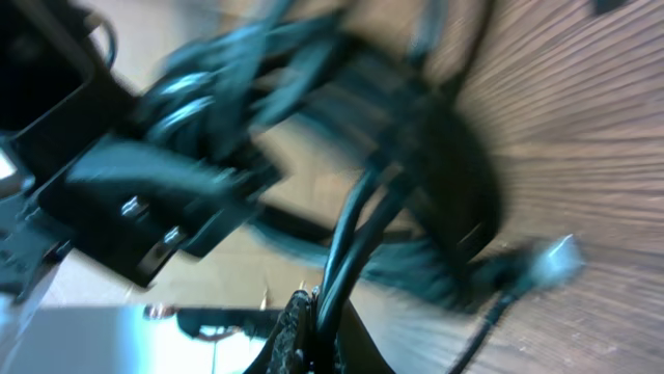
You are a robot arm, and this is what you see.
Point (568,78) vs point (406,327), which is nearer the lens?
point (568,78)
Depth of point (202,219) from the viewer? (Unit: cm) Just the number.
14.5
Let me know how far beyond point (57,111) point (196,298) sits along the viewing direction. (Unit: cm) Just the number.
72.7
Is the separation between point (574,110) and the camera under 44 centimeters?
Yes
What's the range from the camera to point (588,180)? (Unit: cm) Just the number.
22.3
